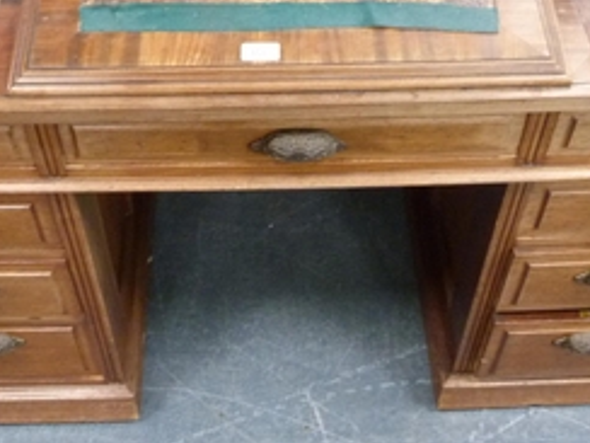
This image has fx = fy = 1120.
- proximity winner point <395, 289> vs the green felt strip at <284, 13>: The green felt strip at <284, 13>
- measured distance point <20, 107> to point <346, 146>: 0.4 m
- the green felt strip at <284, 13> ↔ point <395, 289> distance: 0.8 m
